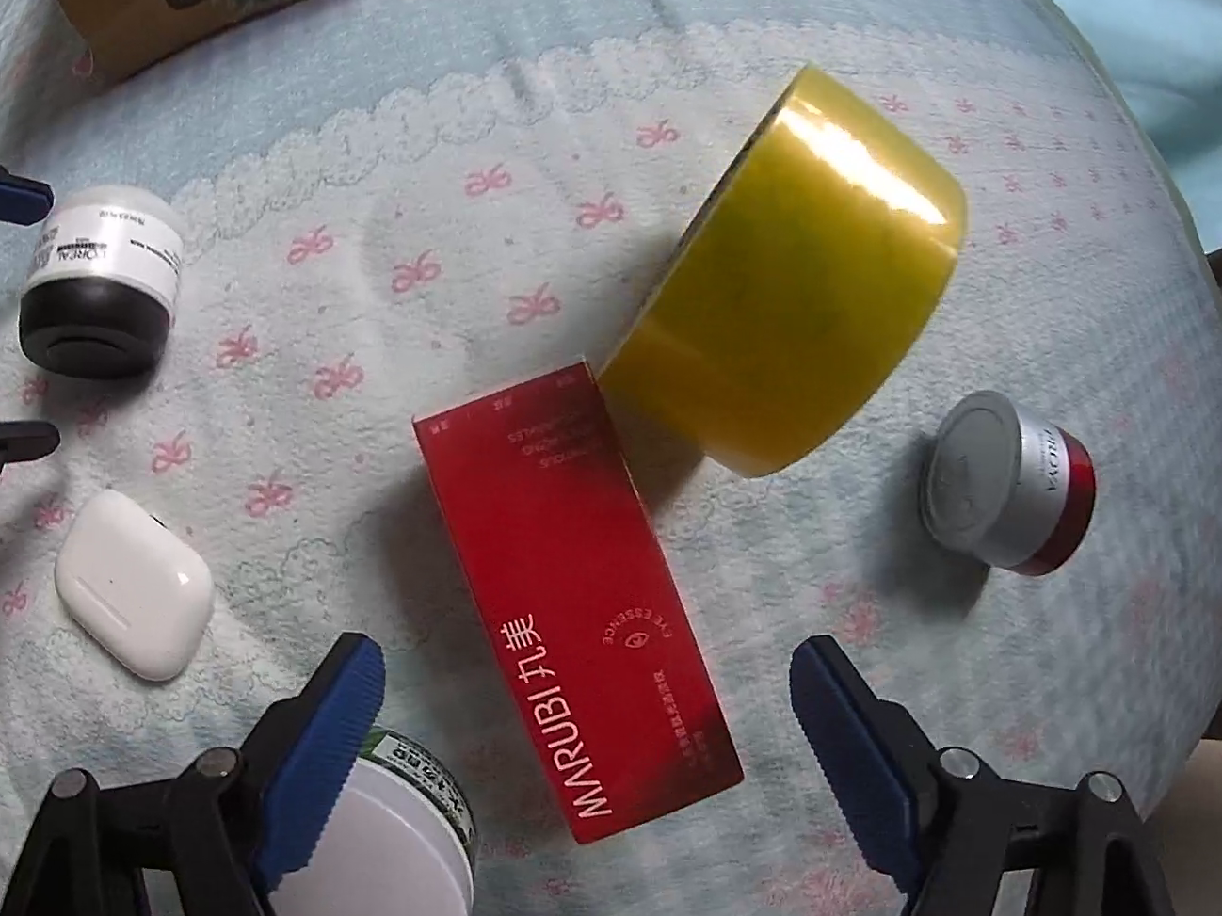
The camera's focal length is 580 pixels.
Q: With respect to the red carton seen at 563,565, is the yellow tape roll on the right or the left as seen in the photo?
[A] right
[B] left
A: A
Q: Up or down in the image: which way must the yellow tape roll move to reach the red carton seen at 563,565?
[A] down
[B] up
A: A
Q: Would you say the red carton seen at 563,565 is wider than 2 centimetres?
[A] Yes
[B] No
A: A
